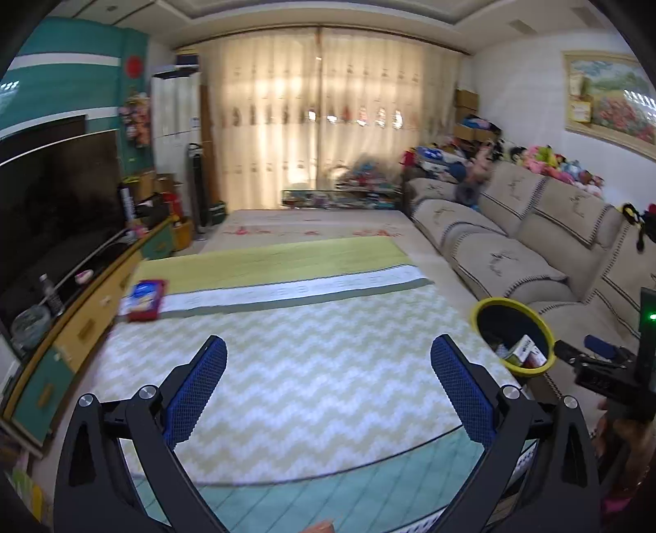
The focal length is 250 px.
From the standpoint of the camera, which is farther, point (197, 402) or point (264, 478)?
point (264, 478)

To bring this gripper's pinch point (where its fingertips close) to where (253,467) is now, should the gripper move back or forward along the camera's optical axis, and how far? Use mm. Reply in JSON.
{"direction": "forward", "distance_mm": 56}

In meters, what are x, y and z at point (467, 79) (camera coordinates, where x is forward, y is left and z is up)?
(1.997, -1.685, 2.268)

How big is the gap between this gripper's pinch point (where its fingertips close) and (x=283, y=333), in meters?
0.239

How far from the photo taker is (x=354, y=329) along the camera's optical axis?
367mm

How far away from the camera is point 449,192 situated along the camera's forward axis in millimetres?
1974

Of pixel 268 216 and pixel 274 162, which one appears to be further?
pixel 274 162

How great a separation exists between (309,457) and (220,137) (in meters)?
2.957

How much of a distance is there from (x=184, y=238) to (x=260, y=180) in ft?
3.576

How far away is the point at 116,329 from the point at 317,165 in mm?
2756

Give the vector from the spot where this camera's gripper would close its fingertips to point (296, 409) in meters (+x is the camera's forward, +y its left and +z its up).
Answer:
(0.121, 0.033, -0.121)

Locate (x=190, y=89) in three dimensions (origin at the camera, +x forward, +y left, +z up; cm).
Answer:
(174.1, 132.1, 177.0)

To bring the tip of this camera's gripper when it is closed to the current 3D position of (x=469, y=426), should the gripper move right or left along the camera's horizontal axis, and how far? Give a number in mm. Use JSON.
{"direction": "right", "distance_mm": 50}

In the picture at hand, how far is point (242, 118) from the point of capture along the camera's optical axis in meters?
2.286

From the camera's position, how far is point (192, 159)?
75.57 inches

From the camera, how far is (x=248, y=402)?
0.253 m

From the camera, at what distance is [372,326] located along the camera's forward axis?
14.65 inches

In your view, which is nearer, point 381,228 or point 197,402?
point 197,402

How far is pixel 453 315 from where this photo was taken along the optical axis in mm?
391

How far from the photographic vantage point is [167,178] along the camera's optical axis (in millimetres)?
1844

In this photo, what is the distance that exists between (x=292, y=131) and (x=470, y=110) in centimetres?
208.1

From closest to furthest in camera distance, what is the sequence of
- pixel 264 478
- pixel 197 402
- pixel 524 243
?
pixel 197 402 < pixel 264 478 < pixel 524 243

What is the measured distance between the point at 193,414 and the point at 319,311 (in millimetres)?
332

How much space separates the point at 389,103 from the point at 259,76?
1.451 meters

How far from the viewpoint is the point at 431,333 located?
1.175 ft

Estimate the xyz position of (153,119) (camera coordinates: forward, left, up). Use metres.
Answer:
(1.651, 1.632, 1.433)

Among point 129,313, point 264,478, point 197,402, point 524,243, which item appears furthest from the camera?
point 524,243
